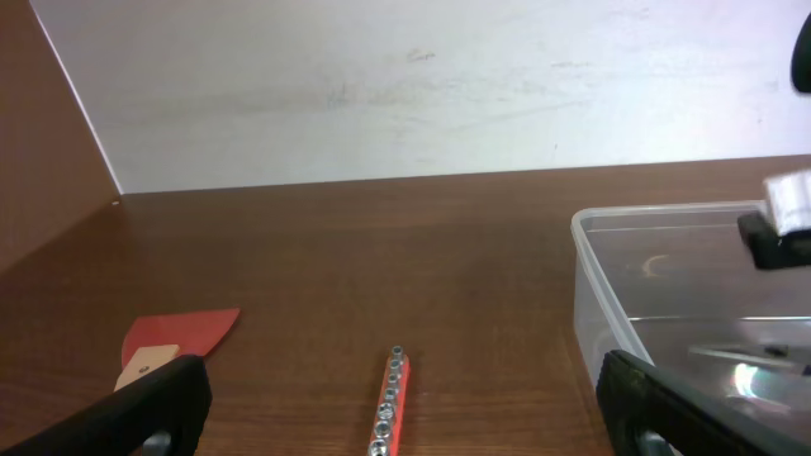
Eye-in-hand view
- I want to know how far the container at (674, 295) is from the camera.
A: 324 mm
B: 662 mm
- A: 324 mm
- How far is the orange socket rail from me, looking through this camera?
A: 409 mm
B: 275 mm
- B: 275 mm
- Which way should you move, and how far in each direction, so you point directly at the orange socket rail?
A: 8 mm to the left; 146 mm up
B: 8 mm to the left; 146 mm down
- B: 8 mm to the left; 146 mm down
- How far apart sideways are the gripper tips and the container, and in what direction?
A: 213 mm to the right
B: 213 mm to the left
- A: 213 mm to the right
